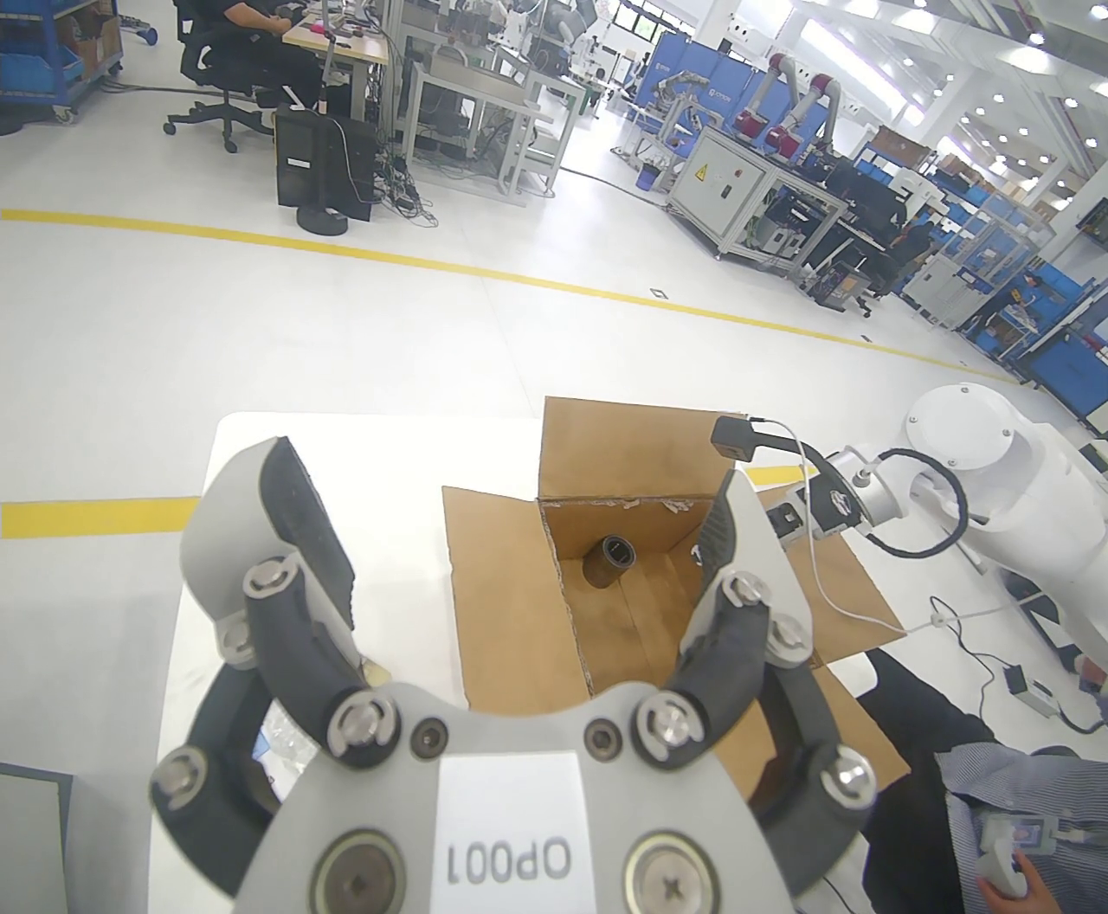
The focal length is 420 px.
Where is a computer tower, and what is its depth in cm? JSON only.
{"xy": [348, 157], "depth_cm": 207.1}
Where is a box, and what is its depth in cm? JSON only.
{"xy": [544, 642], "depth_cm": 35.6}
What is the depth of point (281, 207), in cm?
210.6
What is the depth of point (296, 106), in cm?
204.3
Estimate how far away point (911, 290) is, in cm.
601.7
